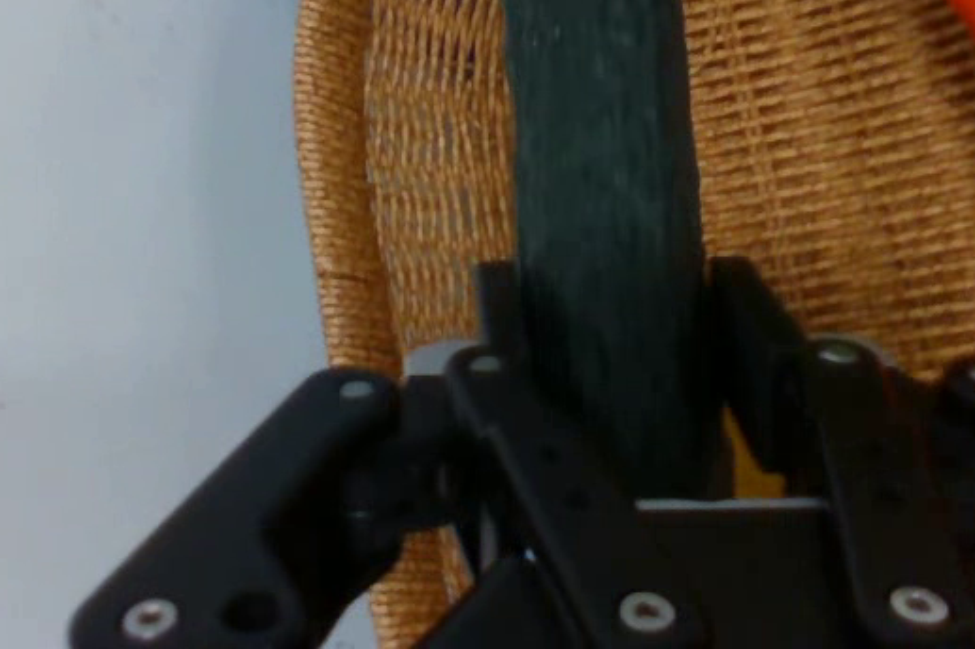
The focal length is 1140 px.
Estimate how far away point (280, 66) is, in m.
0.439
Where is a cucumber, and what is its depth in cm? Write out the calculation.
Position in the image: (591, 83)
Edges: (516, 126), (689, 110)
Apparent span = √((689 − 516)² + (126 − 110)²) = 174 px
Physical span ≈ 2.7 cm
Depth = focal length × physical span / apparent span = 1140 × 2.7 / 174 = 17.7 cm
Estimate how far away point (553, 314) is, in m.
0.172
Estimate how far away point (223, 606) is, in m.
0.103
